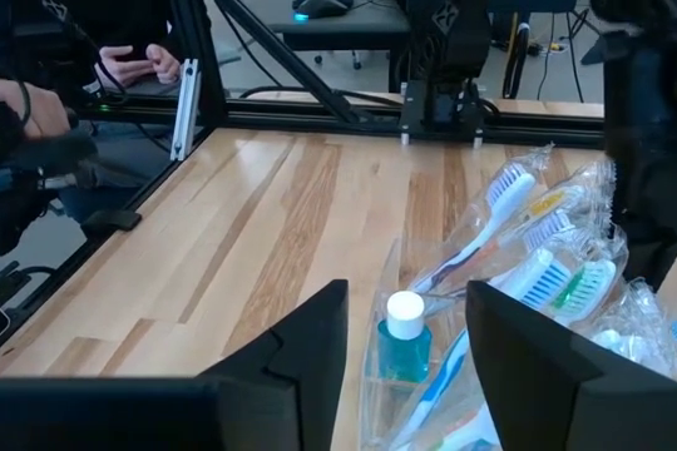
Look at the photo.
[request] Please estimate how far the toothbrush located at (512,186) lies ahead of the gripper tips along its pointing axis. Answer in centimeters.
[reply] Around 10.6cm forward.
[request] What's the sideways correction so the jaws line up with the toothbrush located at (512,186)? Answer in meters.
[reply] Something like 0.062m to the right.
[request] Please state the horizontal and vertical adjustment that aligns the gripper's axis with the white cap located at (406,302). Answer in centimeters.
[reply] The gripper should go 1.2cm to the right and 7.3cm down.
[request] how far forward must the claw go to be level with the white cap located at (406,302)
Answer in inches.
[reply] 4.6in.
